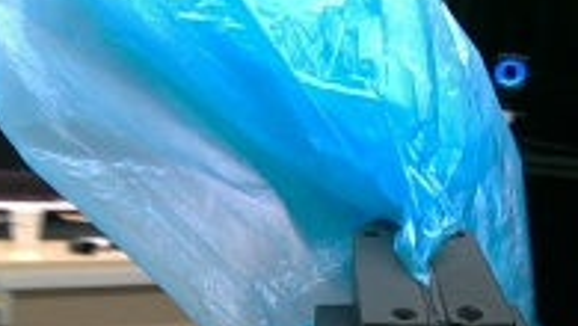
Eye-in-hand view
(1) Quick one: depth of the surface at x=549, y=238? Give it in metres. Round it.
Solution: 1.30 metres.
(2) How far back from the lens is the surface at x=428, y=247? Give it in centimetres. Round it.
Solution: The surface at x=428, y=247 sits about 10 centimetres away.
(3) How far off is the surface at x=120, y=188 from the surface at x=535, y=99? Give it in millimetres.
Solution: Approximately 1376 millimetres.
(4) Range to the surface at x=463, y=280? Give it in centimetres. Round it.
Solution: Looks like 9 centimetres.
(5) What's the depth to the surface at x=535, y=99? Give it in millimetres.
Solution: It's about 1383 millimetres away.
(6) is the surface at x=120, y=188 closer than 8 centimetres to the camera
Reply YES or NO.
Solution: NO
